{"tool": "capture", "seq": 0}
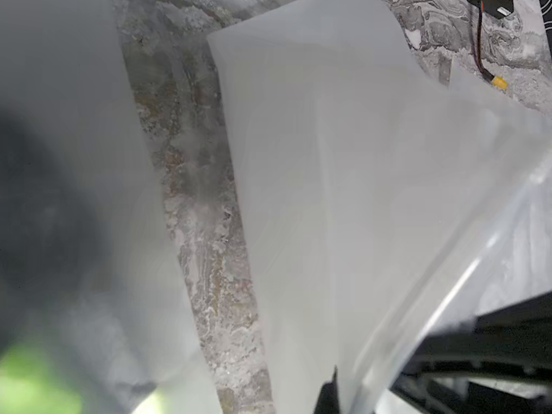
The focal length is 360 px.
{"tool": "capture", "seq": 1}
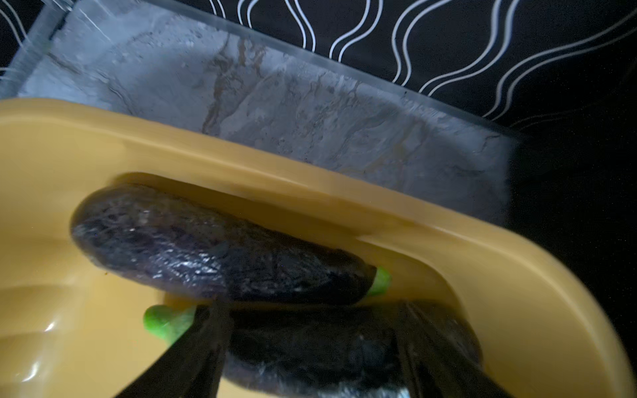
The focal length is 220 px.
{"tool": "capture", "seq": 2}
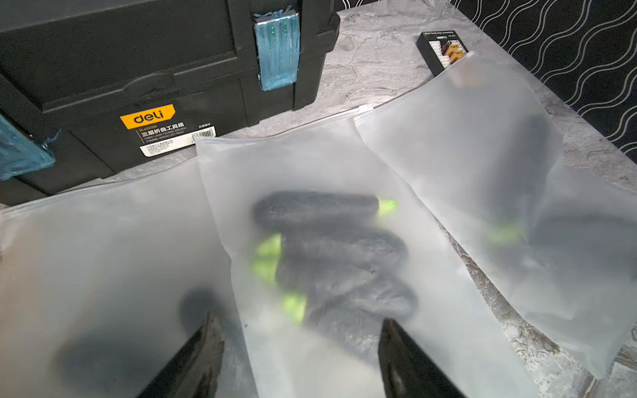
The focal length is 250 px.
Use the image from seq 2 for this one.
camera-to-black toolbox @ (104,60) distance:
18 cm
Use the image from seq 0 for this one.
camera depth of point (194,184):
22 cm
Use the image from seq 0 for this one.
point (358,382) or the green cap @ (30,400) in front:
point (358,382)
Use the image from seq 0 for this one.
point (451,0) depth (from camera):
35 cm
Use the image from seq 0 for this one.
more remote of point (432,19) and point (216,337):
point (432,19)
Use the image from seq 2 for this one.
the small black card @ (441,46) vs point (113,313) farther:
the small black card @ (441,46)
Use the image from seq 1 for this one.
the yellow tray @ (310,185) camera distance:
7 cm
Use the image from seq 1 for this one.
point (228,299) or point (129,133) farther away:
point (228,299)
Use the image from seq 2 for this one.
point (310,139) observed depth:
33 cm
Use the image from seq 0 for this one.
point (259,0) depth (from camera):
25 cm
